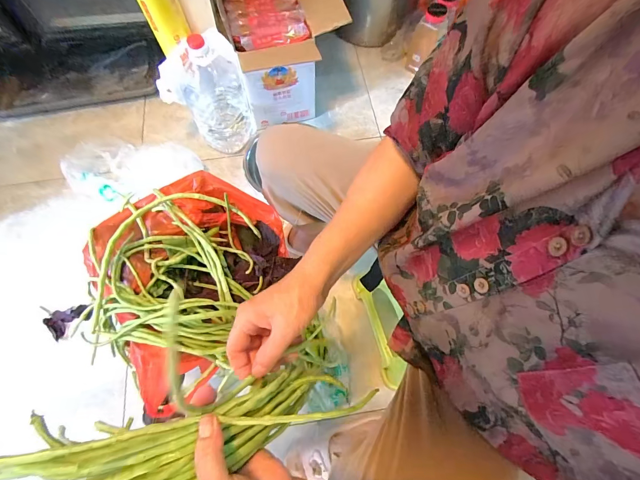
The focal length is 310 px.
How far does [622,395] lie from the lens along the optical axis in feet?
0.57

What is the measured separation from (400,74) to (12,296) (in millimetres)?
1442

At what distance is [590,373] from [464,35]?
26.0cm

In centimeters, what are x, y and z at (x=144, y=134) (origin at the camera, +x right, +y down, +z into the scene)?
(-57.3, -34.3, 101.8)

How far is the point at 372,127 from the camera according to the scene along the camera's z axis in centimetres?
104.1

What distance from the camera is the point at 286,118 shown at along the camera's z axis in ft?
3.41

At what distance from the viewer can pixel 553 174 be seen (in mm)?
176

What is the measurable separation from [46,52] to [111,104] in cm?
26.5

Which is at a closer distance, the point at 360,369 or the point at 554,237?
the point at 554,237

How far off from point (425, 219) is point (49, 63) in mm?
1460

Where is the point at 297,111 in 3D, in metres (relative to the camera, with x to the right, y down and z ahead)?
(-0.072, -0.421, 1.026)

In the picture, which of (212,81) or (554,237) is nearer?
(554,237)

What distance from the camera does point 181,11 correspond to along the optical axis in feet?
2.61

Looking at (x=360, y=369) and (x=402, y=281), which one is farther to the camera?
(x=360, y=369)

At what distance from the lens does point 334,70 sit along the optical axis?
112.6 cm

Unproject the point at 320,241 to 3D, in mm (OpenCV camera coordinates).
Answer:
(0, 2, 337)

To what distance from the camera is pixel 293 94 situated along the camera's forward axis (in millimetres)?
959

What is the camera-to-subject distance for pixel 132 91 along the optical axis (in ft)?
3.63

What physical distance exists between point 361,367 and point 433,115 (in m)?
0.65

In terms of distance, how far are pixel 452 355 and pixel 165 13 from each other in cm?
95.2

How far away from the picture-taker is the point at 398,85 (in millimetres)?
1104

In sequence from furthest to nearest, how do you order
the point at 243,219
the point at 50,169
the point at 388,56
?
the point at 388,56, the point at 50,169, the point at 243,219

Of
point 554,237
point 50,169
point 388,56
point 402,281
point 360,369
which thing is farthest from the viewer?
point 388,56
